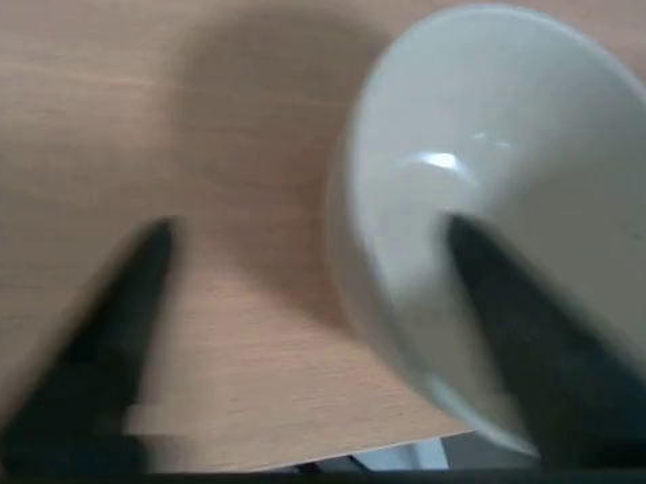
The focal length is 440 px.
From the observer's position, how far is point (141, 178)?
0.146 meters

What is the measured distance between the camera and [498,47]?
149 millimetres

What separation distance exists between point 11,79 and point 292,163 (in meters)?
0.099

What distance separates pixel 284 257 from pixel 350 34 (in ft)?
0.336

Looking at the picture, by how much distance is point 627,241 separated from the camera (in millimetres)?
176

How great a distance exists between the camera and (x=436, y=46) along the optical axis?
139 mm

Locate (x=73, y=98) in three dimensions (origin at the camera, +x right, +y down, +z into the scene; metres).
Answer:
(-0.083, -0.048, 0.139)

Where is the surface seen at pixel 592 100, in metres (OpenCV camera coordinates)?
(0.095, -0.050, 0.165)

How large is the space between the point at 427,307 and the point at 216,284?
0.088 meters

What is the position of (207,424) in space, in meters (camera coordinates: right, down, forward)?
(-0.039, 0.061, 0.144)

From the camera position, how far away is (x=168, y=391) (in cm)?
14.0

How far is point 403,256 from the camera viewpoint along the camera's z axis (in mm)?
186

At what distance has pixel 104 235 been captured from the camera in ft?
0.452

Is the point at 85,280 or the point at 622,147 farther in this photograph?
the point at 622,147

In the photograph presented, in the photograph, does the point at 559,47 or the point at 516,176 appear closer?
the point at 559,47

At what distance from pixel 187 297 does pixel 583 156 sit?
157mm

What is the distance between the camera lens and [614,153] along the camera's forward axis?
172mm

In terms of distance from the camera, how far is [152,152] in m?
0.149

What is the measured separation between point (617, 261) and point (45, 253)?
8.15 inches

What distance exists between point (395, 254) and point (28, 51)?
0.494 ft
